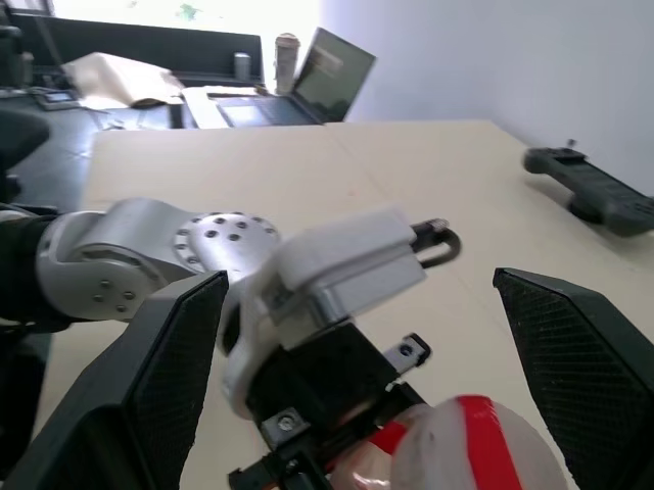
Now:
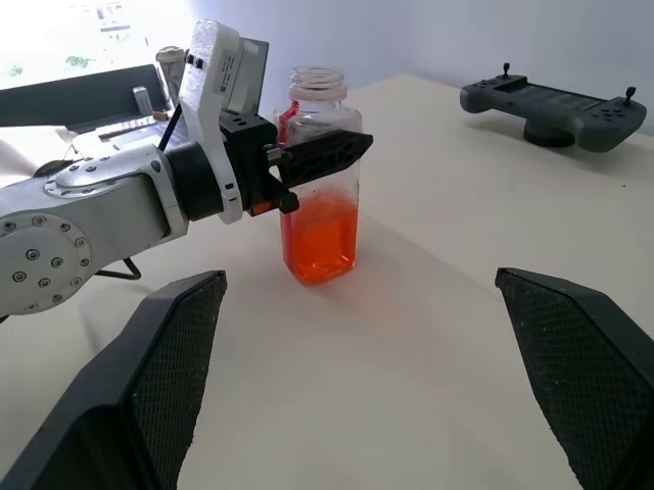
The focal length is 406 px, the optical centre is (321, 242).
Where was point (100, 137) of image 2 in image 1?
[208, 94]
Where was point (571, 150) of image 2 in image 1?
[601, 229]
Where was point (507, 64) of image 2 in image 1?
[572, 141]
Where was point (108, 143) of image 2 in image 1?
[213, 102]
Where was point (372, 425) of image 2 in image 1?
hidden
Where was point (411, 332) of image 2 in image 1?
[423, 319]
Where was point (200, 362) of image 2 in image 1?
on the gripper
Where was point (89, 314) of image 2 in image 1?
hidden
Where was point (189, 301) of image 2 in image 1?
on the gripper
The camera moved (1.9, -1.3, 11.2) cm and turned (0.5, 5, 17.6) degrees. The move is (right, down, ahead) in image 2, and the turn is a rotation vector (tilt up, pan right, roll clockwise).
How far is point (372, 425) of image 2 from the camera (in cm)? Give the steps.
Match in image 1: hidden, so can't triangulate
Depth by eye ≈ 23.5 cm
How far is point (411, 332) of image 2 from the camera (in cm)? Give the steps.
Match in image 1: (423, 319)
Lens distortion: small
Without the rotation = (423, 319) rotated by (-0.5, -5, -17.6) degrees = (405, 293)
Disparity in y = 293 - 332 = -39 px
Pixels from centre = 293 - 242 = 51 px
Depth = (focal length × move down - pixels from centre × move ahead) / disparity = (406 × (-1.3) - 51 × 11.2) / (-39) = (-527.8 - 571.2) / (-39) = -1099 / (-39) = 28.2 cm
